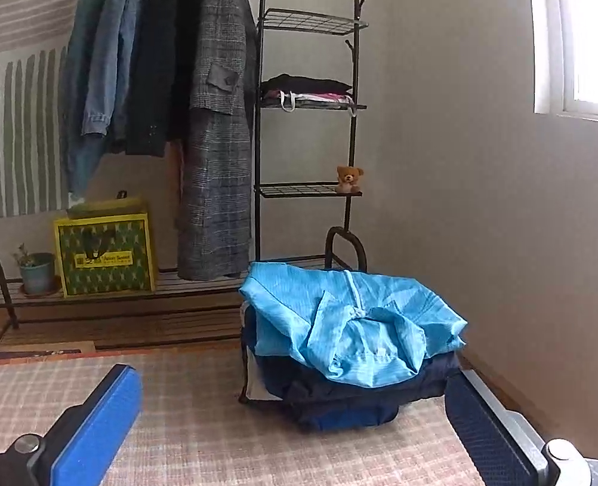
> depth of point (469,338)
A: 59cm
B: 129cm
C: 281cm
B: 129cm
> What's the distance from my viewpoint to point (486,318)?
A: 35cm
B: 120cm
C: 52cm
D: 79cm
B: 120cm
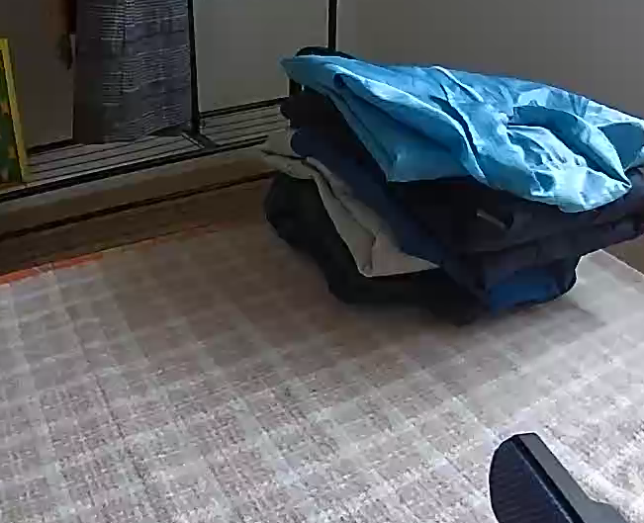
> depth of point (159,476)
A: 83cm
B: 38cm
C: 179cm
B: 38cm
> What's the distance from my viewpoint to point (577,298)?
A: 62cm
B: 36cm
A: 62cm
